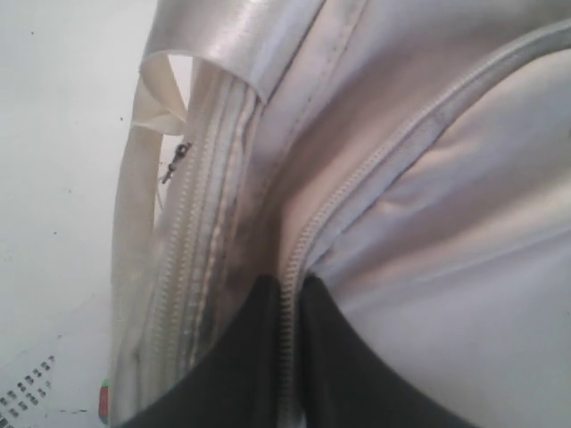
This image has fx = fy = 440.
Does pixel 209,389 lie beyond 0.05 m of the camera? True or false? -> True
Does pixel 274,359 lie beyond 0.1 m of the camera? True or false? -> False
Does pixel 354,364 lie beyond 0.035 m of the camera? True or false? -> True
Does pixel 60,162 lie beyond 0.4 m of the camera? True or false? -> False
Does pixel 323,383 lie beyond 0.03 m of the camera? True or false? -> True
